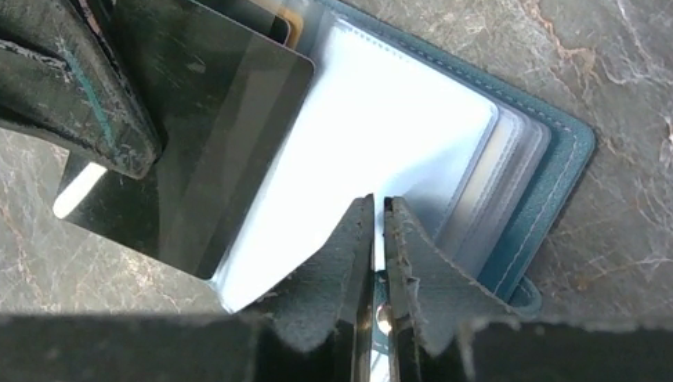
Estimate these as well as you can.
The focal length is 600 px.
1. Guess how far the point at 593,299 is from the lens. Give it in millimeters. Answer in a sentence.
From the viewpoint of this photo, the point at 593,299 is 145 millimeters away.
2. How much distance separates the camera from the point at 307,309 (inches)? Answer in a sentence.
Seen from the camera, the point at 307,309 lies at a depth of 3.2 inches.
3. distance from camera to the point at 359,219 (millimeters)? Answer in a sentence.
Measured from the camera, the point at 359,219 is 124 millimeters away.
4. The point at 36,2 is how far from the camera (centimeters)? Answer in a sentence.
Relative to the camera, the point at 36,2 sits at a depth of 14.9 centimeters.
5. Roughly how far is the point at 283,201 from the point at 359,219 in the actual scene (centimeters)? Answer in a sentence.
The 3D distance between the point at 283,201 and the point at 359,219 comes to 5.4 centimeters.
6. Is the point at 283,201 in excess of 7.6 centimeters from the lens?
yes
